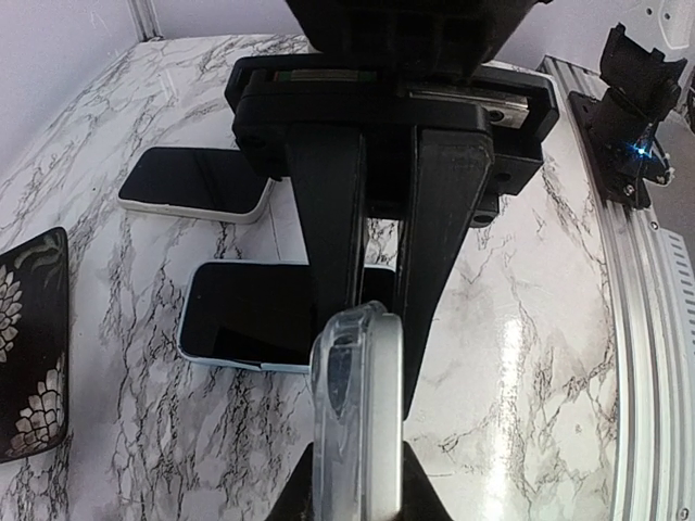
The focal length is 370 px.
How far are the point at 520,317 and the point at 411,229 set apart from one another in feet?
0.631

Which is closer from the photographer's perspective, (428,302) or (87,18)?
(428,302)

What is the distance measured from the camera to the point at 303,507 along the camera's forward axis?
6.6cm

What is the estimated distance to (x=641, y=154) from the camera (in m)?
0.329

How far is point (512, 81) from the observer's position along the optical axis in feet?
0.299

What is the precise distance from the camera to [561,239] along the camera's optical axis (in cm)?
27.9

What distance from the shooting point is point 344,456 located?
2.62 inches

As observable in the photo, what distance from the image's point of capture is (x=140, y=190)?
0.289 meters

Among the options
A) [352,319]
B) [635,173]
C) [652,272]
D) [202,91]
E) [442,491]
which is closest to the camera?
[352,319]

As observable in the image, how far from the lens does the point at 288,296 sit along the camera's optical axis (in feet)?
0.782

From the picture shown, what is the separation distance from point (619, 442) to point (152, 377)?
335 millimetres

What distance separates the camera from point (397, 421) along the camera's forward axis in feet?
0.228

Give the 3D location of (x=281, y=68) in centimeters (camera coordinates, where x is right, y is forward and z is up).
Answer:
(-2.2, 9.8, 6.0)

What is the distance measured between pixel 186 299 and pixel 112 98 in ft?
1.251

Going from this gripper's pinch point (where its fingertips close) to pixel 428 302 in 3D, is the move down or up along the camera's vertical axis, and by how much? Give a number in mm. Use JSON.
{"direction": "up", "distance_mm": 45}

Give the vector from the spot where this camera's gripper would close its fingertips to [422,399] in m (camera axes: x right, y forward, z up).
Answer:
(0.042, 0.123, -0.029)

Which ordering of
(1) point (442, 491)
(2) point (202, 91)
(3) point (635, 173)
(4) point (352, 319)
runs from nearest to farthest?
(4) point (352, 319), (1) point (442, 491), (3) point (635, 173), (2) point (202, 91)

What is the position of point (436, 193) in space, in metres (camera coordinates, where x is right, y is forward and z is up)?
(0.020, 0.088, 0.018)

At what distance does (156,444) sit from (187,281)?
0.121 metres

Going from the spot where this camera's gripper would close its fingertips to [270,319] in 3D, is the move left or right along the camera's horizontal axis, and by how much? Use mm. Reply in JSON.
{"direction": "left", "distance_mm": 55}

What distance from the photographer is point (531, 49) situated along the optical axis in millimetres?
472

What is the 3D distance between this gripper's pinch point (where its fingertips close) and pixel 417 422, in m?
0.129

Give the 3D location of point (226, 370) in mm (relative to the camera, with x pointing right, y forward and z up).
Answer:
(-84, 224, -67)

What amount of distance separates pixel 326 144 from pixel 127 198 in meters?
0.280

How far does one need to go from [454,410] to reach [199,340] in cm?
17.0

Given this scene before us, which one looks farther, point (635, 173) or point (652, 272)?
point (635, 173)

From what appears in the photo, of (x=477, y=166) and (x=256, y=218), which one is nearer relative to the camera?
(x=477, y=166)
